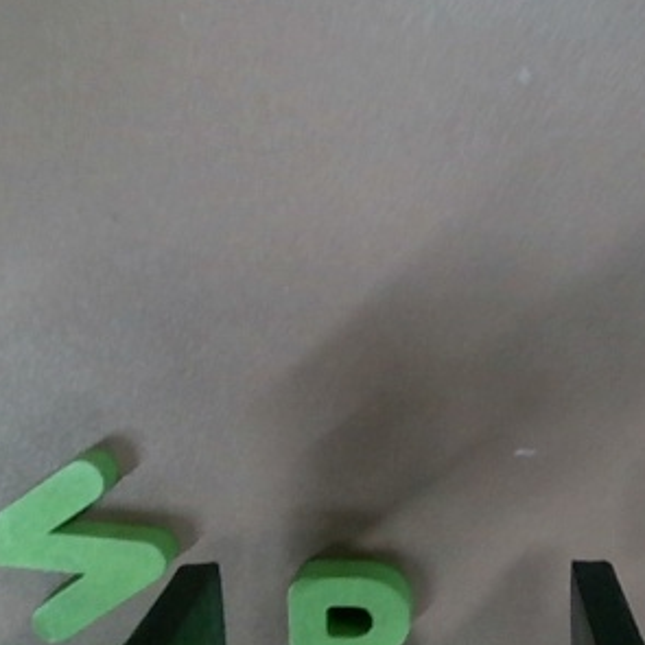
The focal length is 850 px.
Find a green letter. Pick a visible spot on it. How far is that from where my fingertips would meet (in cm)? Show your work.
Where the fingertips would meet: pixel (395, 595), depth ≈ 16.4 cm
Green letter: pixel (350, 606), depth ≈ 17.2 cm
Forward = object depth - fingertip depth = 17.2 - 16.4 = 0.8 cm
Right of the fingertips ≈ -1.0 cm
Down from the fingertips ≈ 0.5 cm
Total distance = sqrt(forward^2 + right^2 + down^2) = sqrt(0.8^2 + (-1.0)^2 + 0.5^2) = 1.4 cm
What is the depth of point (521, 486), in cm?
17.6
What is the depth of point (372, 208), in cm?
16.7
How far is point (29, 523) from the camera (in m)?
0.169
